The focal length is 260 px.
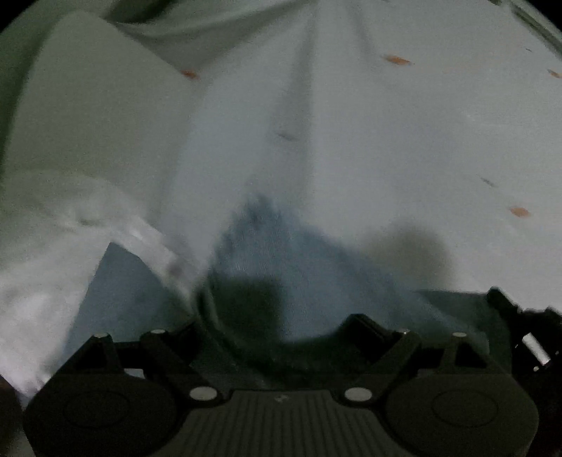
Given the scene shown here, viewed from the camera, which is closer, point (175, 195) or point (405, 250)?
point (405, 250)

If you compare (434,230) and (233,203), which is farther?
(233,203)

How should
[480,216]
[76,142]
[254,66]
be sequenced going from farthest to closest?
[254,66], [480,216], [76,142]

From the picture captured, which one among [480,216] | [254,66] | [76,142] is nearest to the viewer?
[76,142]

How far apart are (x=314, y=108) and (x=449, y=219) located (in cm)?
38.7

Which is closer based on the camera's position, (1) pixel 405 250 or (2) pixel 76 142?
(2) pixel 76 142

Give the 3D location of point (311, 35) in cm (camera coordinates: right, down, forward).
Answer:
(8.3, -59.1, 53.1)

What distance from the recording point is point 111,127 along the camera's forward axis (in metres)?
0.368

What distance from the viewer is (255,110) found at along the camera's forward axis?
22.11 inches

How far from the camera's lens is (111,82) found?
0.327 m

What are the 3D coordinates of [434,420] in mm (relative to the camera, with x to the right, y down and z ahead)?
(36, 40, 44)

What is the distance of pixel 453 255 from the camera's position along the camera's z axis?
45.8 cm

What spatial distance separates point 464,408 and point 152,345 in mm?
99

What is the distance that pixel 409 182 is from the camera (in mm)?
477

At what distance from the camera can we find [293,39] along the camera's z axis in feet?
1.760

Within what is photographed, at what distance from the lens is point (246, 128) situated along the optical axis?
0.567 m

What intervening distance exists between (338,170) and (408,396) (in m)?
0.523

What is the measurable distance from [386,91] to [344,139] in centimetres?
17.3

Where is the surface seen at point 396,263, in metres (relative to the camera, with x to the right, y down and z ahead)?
(0.237, 0.025, 0.500)

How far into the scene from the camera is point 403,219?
0.487 metres

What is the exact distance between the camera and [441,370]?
6.5cm

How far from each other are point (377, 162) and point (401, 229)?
148 mm

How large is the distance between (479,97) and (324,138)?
0.439 metres
